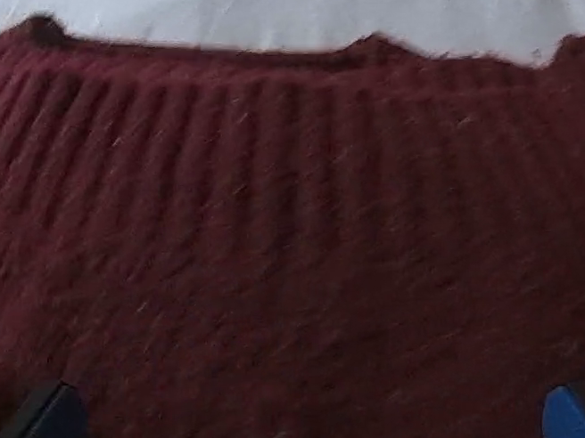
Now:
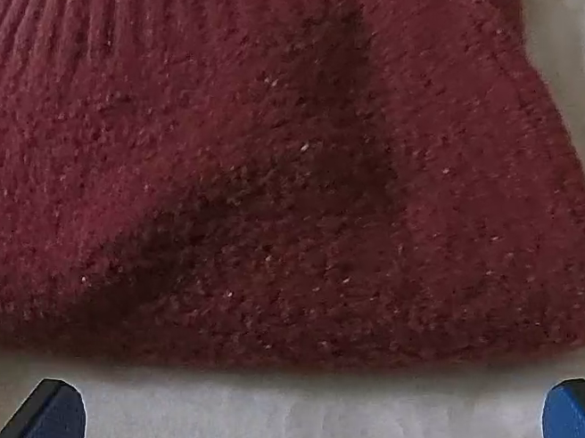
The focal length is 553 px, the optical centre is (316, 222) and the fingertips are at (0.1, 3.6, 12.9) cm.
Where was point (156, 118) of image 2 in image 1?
[416, 373]
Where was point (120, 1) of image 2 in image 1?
[340, 161]
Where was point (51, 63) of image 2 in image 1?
[245, 241]
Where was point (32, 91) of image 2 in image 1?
[217, 279]
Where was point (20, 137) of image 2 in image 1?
[203, 352]
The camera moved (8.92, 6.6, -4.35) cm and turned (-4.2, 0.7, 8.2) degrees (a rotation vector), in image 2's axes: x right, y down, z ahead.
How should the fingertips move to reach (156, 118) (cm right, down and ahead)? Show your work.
In image 1: (416, 373)
Lens distortion: small
Corrected for the turn = (416, 373) rotated by (4.2, -0.7, -8.2) degrees = (425, 315)
Shift in x = 425 - 156 = 269 px
Pixels from centre = 425 - 316 = 109 px
Depth = (focal length * move right - pixels from centre * move ahead) / shift = (553 * 8.92 - 109 * (-4.35)) / 269 = (4932.76 - (-474.15)) / 269 = 5406.91 / 269 = 20.1 cm
Right of the camera: about -6.1 cm
Down from the camera: about -4.0 cm
From the fingertips = (right, down, depth) - fingertips = (-6.1, -4.0, 20.1) - (0.1, 3.6, 12.9) = (-6.2, -7.6, 7.2) cm
Between the fingers? no
